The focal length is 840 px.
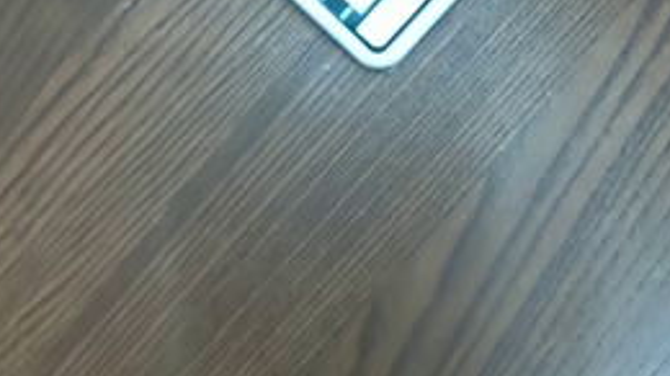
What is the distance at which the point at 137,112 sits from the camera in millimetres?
358

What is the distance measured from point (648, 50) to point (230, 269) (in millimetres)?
197

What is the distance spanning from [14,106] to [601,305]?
0.26 metres

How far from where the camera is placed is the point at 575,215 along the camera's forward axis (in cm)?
34.5

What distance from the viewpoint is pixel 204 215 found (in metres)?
0.36

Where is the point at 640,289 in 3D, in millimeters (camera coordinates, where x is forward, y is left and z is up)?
(344, -128, -43)

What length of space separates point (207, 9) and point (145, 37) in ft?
0.10

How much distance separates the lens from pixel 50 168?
363 millimetres

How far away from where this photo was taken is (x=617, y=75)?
34.1 cm

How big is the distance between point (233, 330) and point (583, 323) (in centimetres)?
14.8

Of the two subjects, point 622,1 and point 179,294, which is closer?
point 622,1

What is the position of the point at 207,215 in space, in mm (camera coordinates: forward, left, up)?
(358, 54, -11)

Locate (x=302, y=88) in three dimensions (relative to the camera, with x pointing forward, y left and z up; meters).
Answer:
(0.352, 0.013, 0.041)

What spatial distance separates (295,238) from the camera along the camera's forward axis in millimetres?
355

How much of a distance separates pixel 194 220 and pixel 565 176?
157 millimetres

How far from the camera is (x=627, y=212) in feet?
1.12

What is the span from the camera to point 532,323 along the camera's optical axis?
0.35 meters

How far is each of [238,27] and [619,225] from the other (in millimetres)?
179

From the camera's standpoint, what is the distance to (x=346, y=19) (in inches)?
13.06
